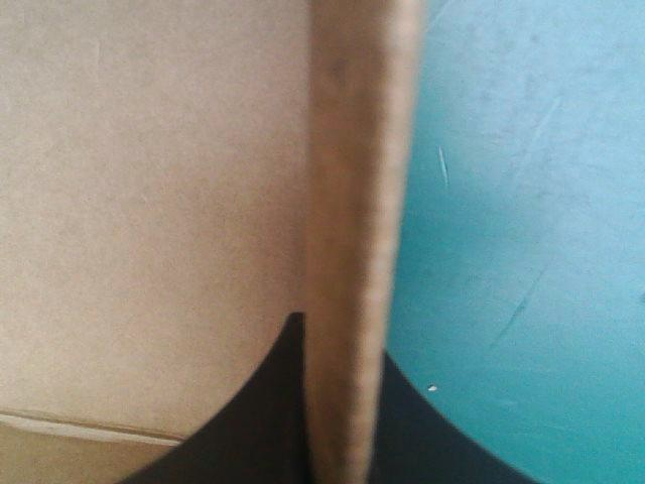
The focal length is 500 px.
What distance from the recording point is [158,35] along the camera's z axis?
15.3 centimetres

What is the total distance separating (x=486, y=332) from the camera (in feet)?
0.562

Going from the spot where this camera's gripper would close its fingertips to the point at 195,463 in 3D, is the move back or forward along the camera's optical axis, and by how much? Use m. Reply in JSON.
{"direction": "back", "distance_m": 0.060}

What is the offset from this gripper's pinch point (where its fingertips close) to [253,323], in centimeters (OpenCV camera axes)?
(-2.5, 0.4, 5.0)

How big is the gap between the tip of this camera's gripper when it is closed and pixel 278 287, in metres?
0.049

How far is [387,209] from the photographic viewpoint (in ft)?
0.520

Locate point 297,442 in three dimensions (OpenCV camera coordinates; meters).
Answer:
(-0.003, 0.031, 0.069)

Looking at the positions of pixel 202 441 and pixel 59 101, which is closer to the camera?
pixel 202 441

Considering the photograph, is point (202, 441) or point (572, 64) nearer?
point (202, 441)

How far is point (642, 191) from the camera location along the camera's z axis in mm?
151

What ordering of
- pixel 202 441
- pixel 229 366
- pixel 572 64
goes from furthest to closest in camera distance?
pixel 229 366 > pixel 572 64 > pixel 202 441

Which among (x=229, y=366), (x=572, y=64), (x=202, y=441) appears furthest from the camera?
(x=229, y=366)

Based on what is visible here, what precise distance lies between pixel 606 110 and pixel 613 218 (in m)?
0.033

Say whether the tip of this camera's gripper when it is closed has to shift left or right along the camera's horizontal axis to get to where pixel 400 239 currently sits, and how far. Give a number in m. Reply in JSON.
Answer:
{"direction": "right", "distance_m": 0.025}

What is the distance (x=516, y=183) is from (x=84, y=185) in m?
0.142

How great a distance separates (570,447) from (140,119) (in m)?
0.185

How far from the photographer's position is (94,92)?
16.1 centimetres

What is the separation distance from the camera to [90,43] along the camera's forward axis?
0.157m

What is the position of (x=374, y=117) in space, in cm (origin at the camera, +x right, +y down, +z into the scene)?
(1.6, -3.0, 15.0)

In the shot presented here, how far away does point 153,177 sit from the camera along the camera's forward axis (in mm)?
165

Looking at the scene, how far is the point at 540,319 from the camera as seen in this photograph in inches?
6.58

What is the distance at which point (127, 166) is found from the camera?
0.166 m

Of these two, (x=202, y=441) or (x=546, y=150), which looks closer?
(x=202, y=441)

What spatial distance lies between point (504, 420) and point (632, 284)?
64 mm

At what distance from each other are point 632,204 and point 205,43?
138 millimetres

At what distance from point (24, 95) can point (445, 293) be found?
15.5cm

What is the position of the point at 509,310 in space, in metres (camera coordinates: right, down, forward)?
(0.063, 0.031, 0.168)
